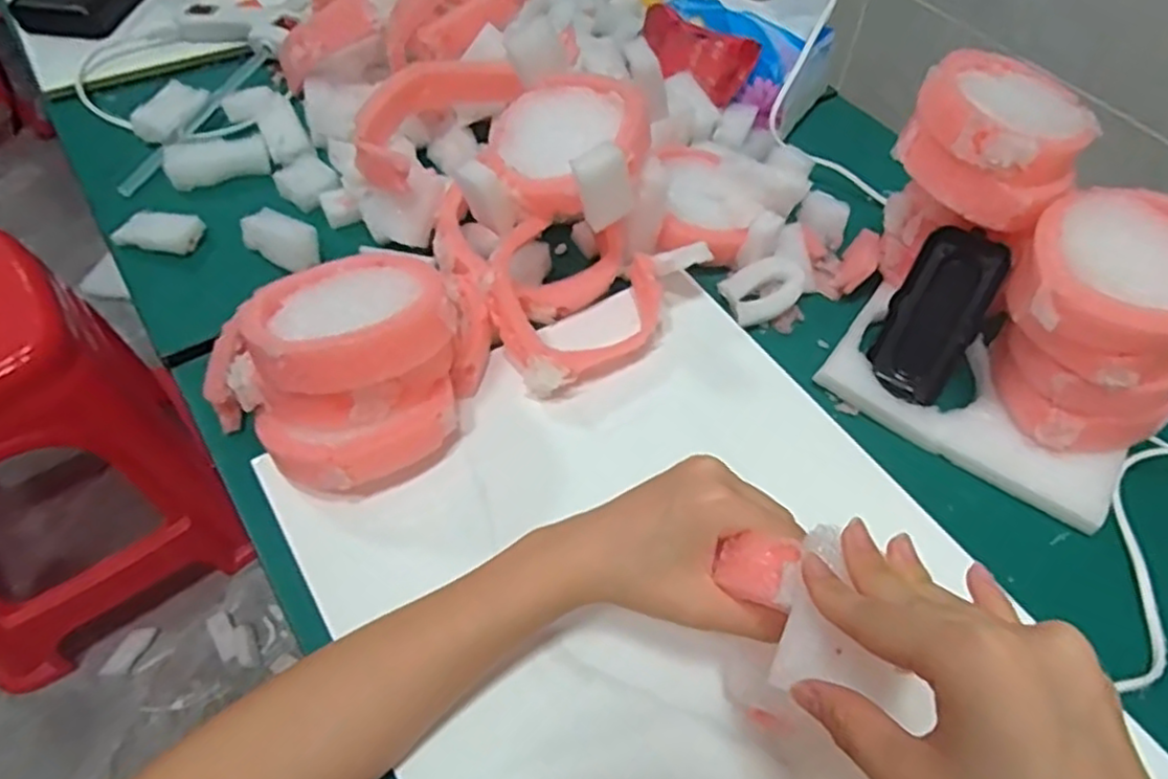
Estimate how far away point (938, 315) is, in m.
0.449
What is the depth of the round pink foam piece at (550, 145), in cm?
45.2
